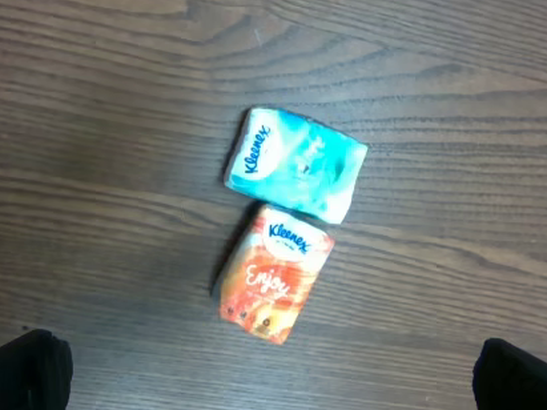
> Tell me the distance from the viewpoint to the surface at (43, 298). Use centimeters. Return JSON.
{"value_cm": 27.1}
> Estimate how far from the lens the surface at (509, 374) is. Use centimeters. Return JSON.
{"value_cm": 8.4}
> For this image, determine the depth of the surface at (249, 105). Use centimeters. Return JSON.
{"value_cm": 27.7}
> How far is the surface at (99, 281) from me, looking through this camera in centimeters? Return JSON.
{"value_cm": 27.5}
> What is the true 3D distance from the surface at (99, 281) to the surface at (249, 105) in centimeters? Return JSON.
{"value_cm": 14.8}
> Estimate the camera's range to the surface at (168, 101). Use centimeters. Return JSON.
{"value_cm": 26.9}
> What's the as-the-crow-flies distance from the surface at (266, 324) to the surface at (224, 80) in centimeters? Return JSON.
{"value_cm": 15.5}
> Give the 3D distance separating the surface at (509, 374) and the surface at (168, 101). Use centimeters. Return JSON.
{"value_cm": 23.8}
